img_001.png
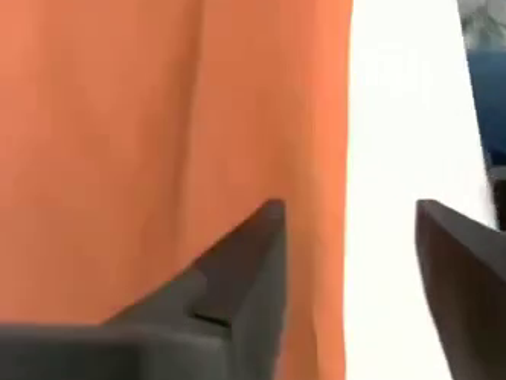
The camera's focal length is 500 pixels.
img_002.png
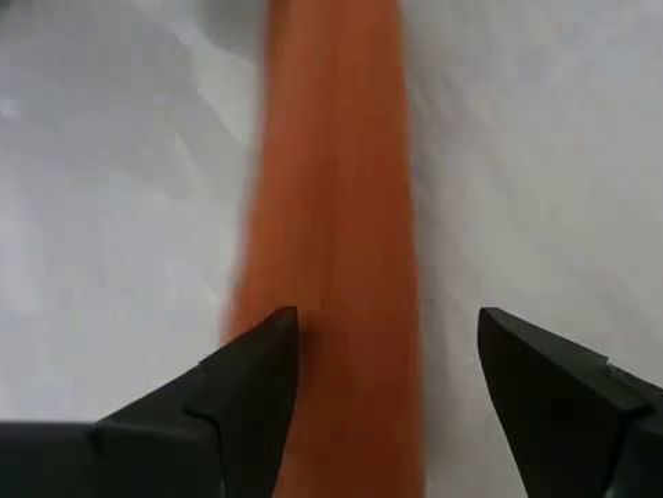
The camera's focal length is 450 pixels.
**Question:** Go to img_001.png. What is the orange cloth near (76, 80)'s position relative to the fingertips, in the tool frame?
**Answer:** 0.080 meters to the left, then 0.023 meters up, then 0.048 meters forward

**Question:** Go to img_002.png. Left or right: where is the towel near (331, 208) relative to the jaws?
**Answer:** left

